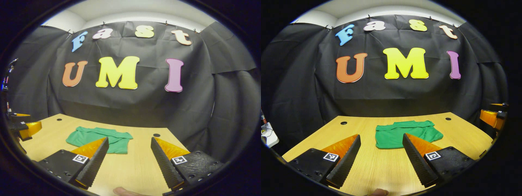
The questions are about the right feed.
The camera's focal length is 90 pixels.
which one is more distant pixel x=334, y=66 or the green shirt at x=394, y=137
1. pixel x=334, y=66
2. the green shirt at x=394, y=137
1.
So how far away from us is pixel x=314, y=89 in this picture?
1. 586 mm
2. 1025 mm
1.
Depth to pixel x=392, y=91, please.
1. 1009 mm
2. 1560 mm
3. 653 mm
3.
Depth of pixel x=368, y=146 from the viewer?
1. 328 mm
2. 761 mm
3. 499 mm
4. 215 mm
1.
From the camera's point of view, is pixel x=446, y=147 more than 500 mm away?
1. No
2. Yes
1.
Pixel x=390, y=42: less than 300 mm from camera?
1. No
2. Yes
1.
